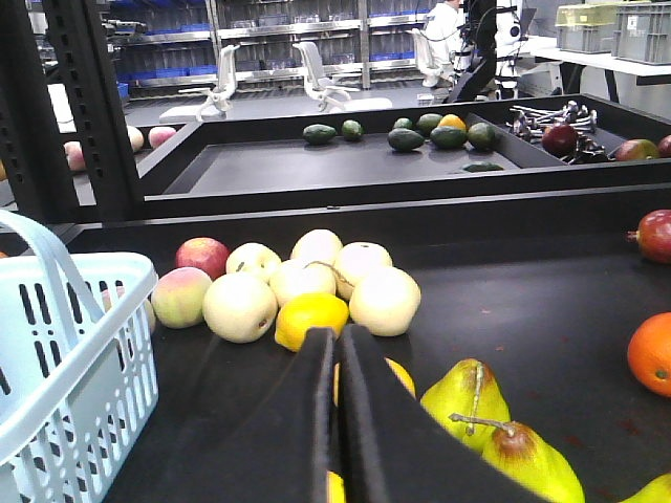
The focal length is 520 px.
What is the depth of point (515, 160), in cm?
120.8
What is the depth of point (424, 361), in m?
0.563
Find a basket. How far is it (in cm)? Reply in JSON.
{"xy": [78, 371], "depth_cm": 35.4}
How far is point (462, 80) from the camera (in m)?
2.447
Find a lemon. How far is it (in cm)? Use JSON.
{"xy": [310, 309], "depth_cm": 57.9}
